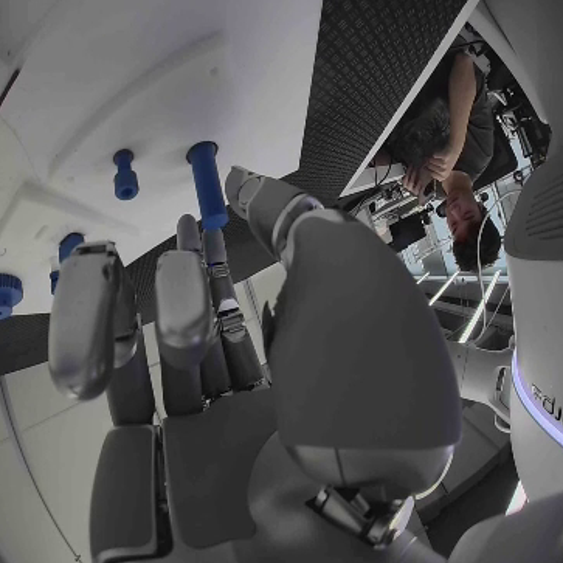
Measured from the camera, the spot at x=427, y=137 is 66.7 cm away.
The camera sees the spot at x=368, y=196 at a depth of 60.7 cm.
Seen from the camera, of the spot at x=131, y=221 and the spot at x=428, y=143 the further one is the spot at x=428, y=143.
Depth-wise, of the spot at x=321, y=47 and the spot at x=303, y=87, the nearer is the spot at x=321, y=47.
The camera sees the spot at x=194, y=100 at a depth of 8.6 cm.
From the spot at x=303, y=87 to the spot at x=368, y=196 it is 56.7 cm.
The spot at x=427, y=137 and the spot at x=194, y=100 are 96.7 cm apart.
As the crow flies, the spot at x=131, y=221 to the spot at x=428, y=143 is 98.7 cm.
